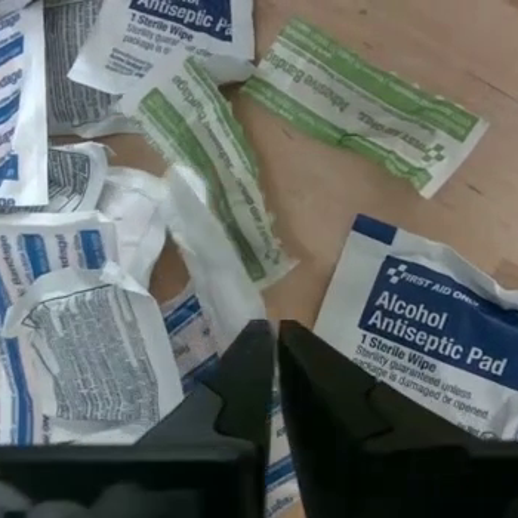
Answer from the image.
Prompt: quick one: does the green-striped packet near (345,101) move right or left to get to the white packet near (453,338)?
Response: right

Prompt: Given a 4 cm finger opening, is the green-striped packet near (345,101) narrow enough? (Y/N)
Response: Y

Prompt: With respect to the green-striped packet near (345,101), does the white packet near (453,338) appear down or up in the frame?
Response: down

